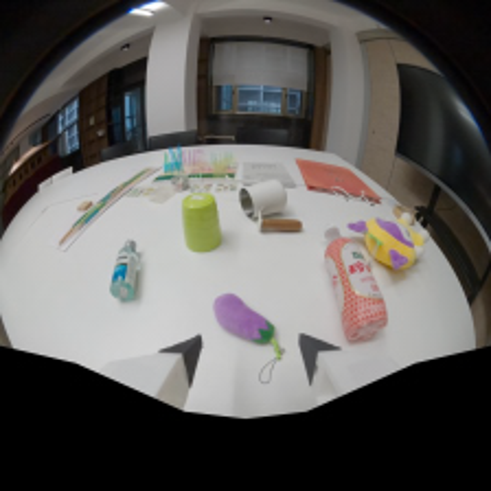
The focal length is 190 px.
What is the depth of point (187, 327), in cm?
22.8
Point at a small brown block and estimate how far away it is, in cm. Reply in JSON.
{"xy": [281, 224], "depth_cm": 38.1}
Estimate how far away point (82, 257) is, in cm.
31.6
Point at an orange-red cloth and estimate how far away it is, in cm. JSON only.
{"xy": [336, 178], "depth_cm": 66.9}
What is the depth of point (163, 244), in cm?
35.8
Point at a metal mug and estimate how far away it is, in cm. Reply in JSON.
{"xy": [264, 198], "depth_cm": 38.5}
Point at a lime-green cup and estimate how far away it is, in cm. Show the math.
Pixel: (200, 222)
Endpoints: (201, 193), (201, 250)
Span in pixels = 250 - 193 = 57 px
Actual span ≈ 10.0 cm
Depth = focal length * actual span / span in pixels = 190 * 10.0 / 57 = 33.3 cm
